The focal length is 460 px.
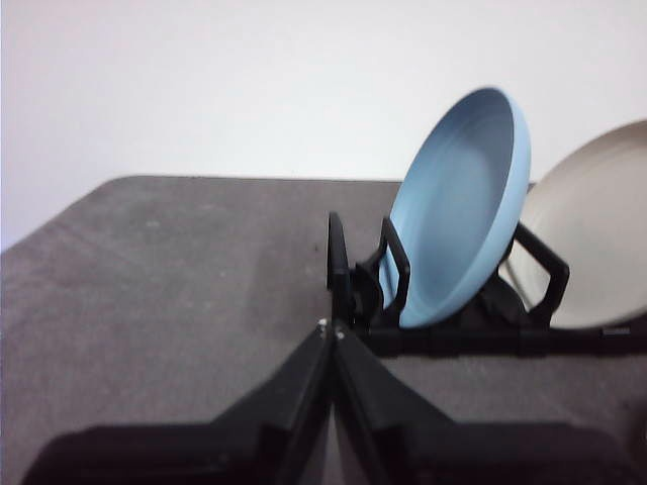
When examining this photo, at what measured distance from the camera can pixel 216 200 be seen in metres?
0.65

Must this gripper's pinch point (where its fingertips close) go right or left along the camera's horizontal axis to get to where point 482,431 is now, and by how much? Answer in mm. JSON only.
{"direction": "right", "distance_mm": 19}

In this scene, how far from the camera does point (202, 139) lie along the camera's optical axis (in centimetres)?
71.6

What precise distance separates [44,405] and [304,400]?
29.2 cm

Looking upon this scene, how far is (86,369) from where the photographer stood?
33.3cm

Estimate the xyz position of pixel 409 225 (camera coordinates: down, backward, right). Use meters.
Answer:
(-0.017, -0.453, 0.078)

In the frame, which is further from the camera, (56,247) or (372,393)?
(56,247)

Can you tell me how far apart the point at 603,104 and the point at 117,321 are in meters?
0.73

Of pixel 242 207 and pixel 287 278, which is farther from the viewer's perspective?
pixel 242 207

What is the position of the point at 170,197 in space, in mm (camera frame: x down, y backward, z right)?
(-65, -659, -230)

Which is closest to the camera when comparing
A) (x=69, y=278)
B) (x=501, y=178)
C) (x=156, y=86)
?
(x=501, y=178)

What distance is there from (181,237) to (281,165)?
251 mm

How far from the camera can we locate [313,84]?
2.249 feet

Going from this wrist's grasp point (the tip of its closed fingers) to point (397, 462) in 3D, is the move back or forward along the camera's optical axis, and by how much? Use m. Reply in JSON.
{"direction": "back", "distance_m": 0.075}

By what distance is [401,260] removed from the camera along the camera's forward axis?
35.1cm

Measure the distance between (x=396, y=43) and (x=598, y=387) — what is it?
524mm

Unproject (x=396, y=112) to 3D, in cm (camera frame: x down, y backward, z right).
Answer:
(-20.1, -70.5, 10.1)

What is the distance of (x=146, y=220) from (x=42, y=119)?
0.940ft

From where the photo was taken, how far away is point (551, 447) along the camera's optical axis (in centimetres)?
5.4

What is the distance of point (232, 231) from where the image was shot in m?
0.55

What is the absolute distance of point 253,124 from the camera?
2.322 ft

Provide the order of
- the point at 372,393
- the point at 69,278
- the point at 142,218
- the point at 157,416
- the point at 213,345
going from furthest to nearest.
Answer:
the point at 142,218 > the point at 69,278 > the point at 213,345 > the point at 157,416 > the point at 372,393

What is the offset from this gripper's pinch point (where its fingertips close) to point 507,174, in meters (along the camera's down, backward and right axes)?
(-0.068, -0.144, 0.106)

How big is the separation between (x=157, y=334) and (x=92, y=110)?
47.7 cm

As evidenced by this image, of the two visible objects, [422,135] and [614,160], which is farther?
[422,135]

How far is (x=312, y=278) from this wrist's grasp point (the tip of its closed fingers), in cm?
32.5

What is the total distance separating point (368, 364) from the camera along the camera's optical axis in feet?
0.33
